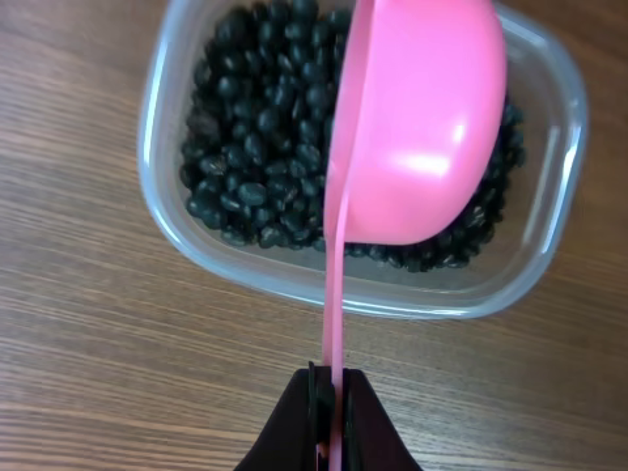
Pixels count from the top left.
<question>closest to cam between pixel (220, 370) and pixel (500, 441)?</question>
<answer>That would be pixel (220, 370).</answer>
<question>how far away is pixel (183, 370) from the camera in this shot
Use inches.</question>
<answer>8.8 inches, roughly.</answer>
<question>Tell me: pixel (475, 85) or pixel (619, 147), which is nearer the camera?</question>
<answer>Pixel (475, 85) is nearer.</answer>
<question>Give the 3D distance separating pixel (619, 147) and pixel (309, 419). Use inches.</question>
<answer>Best guess: 10.8 inches.</answer>
